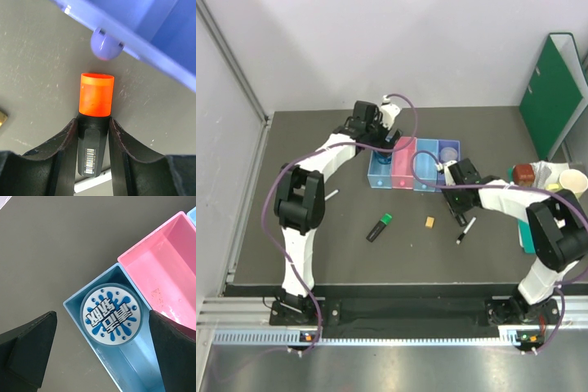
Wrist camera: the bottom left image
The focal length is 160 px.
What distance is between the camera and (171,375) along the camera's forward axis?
0.322ft

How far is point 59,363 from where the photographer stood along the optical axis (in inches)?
9.83

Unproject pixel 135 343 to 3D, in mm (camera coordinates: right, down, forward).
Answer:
(53, 70, 223)

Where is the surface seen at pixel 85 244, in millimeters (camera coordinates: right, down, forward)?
(-19, -74, 237)

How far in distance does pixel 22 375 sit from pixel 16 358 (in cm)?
1.3

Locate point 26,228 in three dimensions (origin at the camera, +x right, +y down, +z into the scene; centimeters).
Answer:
(-11.5, -10.5, 25.5)

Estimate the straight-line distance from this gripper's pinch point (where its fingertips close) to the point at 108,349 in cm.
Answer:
6.0

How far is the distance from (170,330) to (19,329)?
0.095m

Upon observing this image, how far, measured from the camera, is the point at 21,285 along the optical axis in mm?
260

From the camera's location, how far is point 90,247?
23.5cm

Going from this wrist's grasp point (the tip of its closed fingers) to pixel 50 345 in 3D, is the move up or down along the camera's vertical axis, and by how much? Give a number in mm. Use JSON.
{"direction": "down", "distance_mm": 24}

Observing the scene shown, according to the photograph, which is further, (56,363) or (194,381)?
(56,363)

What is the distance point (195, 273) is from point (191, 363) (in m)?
0.162

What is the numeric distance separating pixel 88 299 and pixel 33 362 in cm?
7.7

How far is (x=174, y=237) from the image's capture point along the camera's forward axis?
187 millimetres

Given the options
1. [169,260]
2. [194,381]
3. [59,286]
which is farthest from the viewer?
[59,286]

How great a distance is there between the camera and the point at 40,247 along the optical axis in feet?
0.824

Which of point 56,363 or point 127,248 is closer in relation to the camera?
point 127,248

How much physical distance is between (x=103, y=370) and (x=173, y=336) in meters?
0.170

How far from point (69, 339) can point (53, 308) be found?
5.4 centimetres

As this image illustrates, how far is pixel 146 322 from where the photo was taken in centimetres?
21.8

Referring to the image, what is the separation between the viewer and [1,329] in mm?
270

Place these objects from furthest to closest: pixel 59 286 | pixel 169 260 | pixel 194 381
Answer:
1. pixel 59 286
2. pixel 169 260
3. pixel 194 381

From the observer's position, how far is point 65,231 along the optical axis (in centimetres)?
24.2

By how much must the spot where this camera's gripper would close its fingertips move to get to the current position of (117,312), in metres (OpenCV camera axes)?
(0.016, -0.002, 0.006)

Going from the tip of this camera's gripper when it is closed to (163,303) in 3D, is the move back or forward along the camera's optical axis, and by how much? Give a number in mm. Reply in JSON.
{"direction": "forward", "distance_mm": 65}
